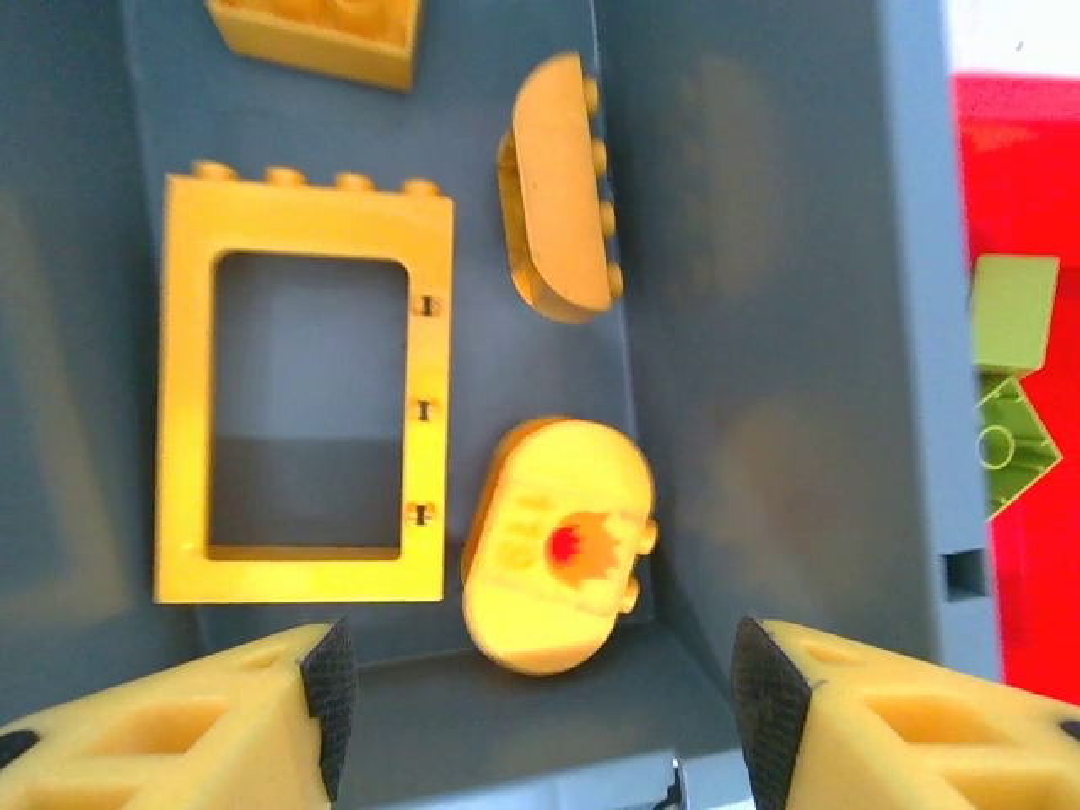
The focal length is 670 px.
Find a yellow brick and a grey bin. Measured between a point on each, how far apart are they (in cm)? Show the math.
Yellow brick: at (323, 34), depth ~ 16.3 cm
Grey bin: at (777, 253), depth ~ 12.0 cm
Gap in the image plane ~ 11.6 cm
Depth gap = 16.3 - 12.0 = 4.3 cm
Straight-line distance = sqrt(gap in the image plane**2 + depth gap**2) = sqrt(11.6**2 + 4.3**2) = 12.4 cm
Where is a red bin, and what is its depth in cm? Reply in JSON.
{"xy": [1013, 169], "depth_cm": 15.6}
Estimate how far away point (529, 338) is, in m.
0.194
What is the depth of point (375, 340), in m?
0.183
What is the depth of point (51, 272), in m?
0.122
